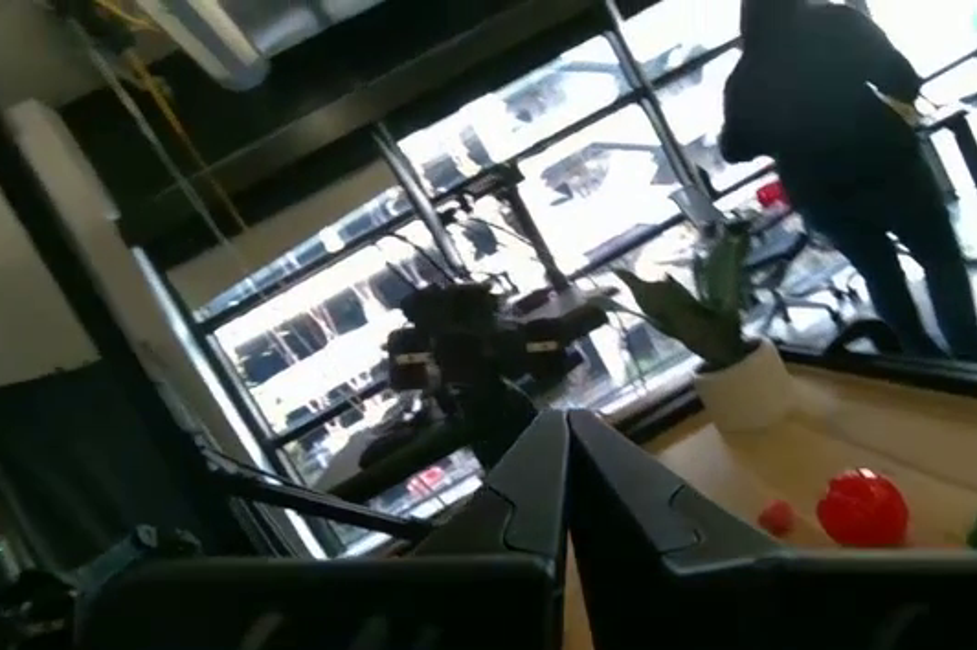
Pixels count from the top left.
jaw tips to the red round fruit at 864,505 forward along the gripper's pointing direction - 9.7 inches
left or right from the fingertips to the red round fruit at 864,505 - right
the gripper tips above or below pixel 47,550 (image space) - above
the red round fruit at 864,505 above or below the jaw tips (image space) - below
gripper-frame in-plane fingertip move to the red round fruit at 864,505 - right 9.2 inches; down 7.8 inches
